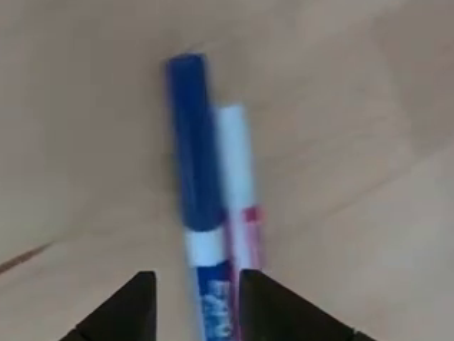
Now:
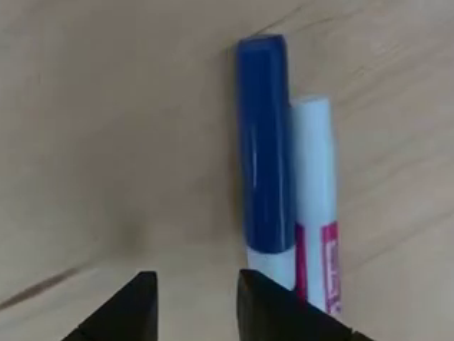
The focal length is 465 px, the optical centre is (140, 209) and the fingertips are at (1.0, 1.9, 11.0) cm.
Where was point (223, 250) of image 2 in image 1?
[162, 229]
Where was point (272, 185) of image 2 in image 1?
[202, 177]
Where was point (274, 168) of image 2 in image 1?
[202, 163]
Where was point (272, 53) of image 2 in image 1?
[198, 70]
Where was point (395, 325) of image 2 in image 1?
[322, 288]
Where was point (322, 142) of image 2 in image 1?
[241, 142]
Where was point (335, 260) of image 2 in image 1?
[259, 237]
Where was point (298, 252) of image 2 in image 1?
[226, 231]
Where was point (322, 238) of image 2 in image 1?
[246, 219]
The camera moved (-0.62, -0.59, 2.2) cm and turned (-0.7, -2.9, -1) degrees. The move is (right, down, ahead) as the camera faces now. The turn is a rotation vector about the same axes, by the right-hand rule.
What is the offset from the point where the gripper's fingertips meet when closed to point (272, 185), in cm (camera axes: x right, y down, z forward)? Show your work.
Match in image 1: (202, 177)
Lens distortion: small
Without the rotation = (202, 177) rotated by (0.7, 2.9, 1) degrees = (227, 172)
Parallax in x = 227 - 272 = -45 px
Pixels from centre = 227 - 140 = 87 px
Depth = (focal length × move right - pixels from centre × move ahead) / parallax = (465 × (-0.62) - 87 × 2.2) / (-45) = (-288.3 - 191.4) / (-45) = -479.7 / (-45) = 10.7 cm
Right of the camera = (x - centre x) × depth / focal length = (272 - 140) × 10.7 / 465 = 3.0 cm
Down from the camera = (y - centre y) × depth / focal length = (185 - 209) × 10.7 / 465 = -0.6 cm
Offset = (right, down, depth) - fingertips = (3.0, -0.6, 10.7) - (1.0, 1.9, 11.0) = (2.0, -2.5, -0.3) cm
Between the fingers? no
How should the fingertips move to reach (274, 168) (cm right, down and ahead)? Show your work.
Match in image 1: (202, 163)
Lens distortion: small
Without the rotation = (202, 163) rotated by (0.7, 2.9, 1) degrees = (227, 158)
Parallax in x = 227 - 274 = -47 px
Pixels from centre = 227 - 140 = 87 px
Depth = (focal length × move right - pixels from centre × move ahead) / parallax = (465 × (-0.62) - 87 × 2.2) / (-47) = (-288.3 - 191.4) / (-47) = -479.7 / (-47) = 10.2 cm
Right of the camera = (x - centre x) × depth / focal length = (274 - 140) × 10.2 / 465 = 2.9 cm
Down from the camera = (y - centre y) × depth / focal length = (168 - 209) × 10.2 / 465 = -0.9 cm
Offset = (right, down, depth) - fingertips = (2.9, -0.9, 10.2) - (1.0, 1.9, 11.0) = (1.9, -2.8, -0.8) cm
Between the fingers? no
